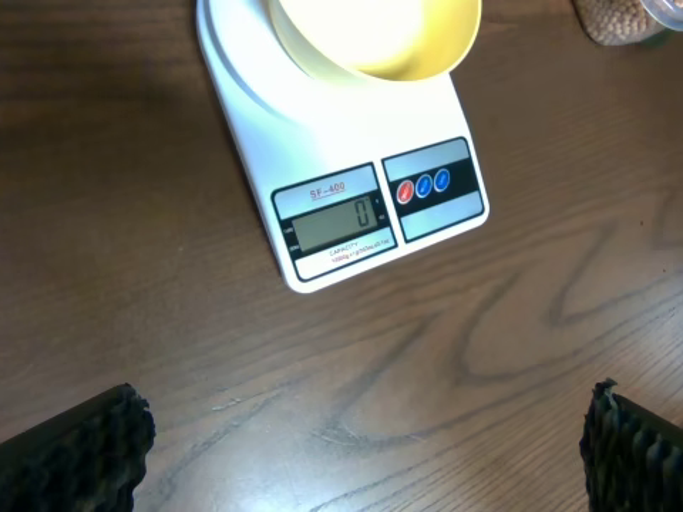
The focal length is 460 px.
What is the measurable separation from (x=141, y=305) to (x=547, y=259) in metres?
0.284

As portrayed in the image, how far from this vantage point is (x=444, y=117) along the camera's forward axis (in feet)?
1.000

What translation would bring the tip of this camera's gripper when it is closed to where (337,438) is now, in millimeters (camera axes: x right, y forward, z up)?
(-7, 187, -78)

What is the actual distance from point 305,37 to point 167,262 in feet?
0.459

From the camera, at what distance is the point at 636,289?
37.8 cm

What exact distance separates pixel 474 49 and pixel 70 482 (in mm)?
364

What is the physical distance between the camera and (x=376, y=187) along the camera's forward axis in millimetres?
286

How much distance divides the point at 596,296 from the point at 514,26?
230 mm

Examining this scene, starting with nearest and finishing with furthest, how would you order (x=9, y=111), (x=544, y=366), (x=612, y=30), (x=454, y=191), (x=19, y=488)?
1. (x=19, y=488)
2. (x=9, y=111)
3. (x=454, y=191)
4. (x=544, y=366)
5. (x=612, y=30)

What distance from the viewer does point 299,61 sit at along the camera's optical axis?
0.242 metres

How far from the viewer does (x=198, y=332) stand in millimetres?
264

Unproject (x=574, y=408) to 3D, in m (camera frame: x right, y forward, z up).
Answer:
(0.179, 0.343, -0.118)

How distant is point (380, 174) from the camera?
28.7 centimetres

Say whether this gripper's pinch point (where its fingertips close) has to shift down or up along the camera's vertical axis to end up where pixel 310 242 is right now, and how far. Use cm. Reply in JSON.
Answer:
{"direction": "up", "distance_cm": 4.2}

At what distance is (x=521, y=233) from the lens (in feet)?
1.127

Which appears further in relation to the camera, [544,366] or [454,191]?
[544,366]

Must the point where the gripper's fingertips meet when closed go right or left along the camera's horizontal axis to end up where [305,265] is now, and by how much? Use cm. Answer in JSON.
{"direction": "left", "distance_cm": 2.6}

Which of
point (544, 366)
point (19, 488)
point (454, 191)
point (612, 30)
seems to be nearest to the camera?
point (19, 488)

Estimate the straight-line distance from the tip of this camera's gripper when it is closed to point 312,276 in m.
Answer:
0.180

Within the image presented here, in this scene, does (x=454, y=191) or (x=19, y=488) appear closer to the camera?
(x=19, y=488)

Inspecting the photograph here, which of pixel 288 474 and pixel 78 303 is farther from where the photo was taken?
pixel 288 474

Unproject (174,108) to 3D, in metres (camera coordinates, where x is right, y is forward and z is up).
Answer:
(-0.096, 0.272, 0.085)

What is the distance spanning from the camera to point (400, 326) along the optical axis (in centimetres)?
30.4

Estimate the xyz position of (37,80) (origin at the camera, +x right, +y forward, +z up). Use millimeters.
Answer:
(-159, 252, 92)

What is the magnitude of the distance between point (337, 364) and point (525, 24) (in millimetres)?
310

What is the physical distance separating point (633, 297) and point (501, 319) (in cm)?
14.1

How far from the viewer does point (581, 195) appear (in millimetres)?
368
